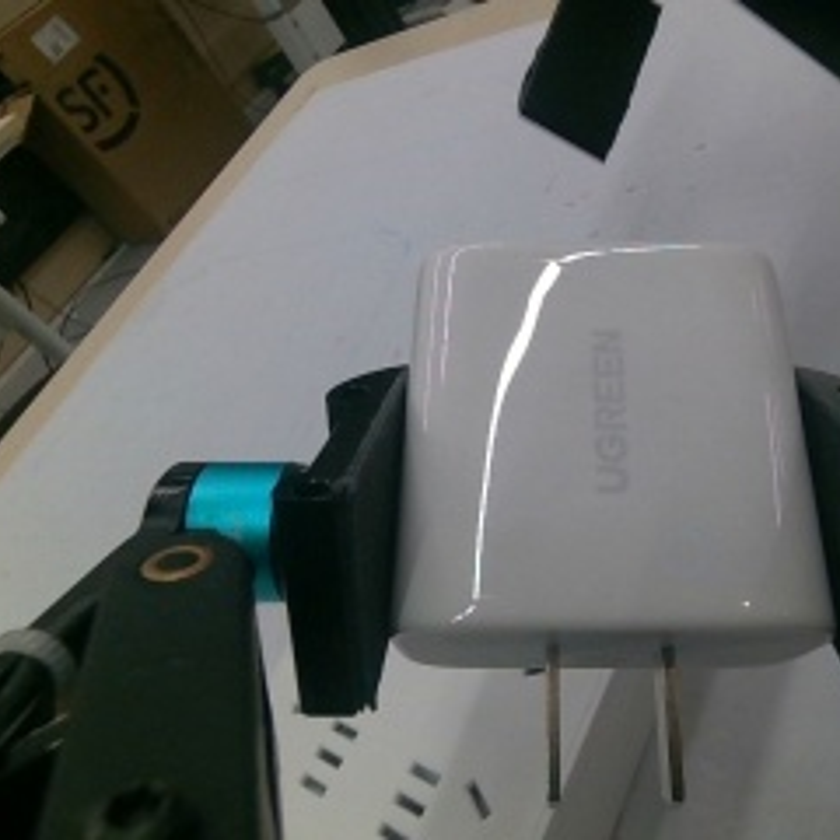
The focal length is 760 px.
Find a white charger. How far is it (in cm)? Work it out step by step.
Position in the image: (614, 544)
Endpoints: (404, 486), (810, 486)
Size in pixels = 810 − 404 = 406 px
Real size ≈ 4.3 cm
Distance = focal length × real size / size in pixels = 760 × 4.3 / 406 = 8.0 cm
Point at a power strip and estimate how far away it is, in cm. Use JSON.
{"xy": [428, 768], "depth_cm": 15.8}
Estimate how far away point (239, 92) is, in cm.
240.0
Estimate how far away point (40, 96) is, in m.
1.963
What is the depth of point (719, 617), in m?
0.077
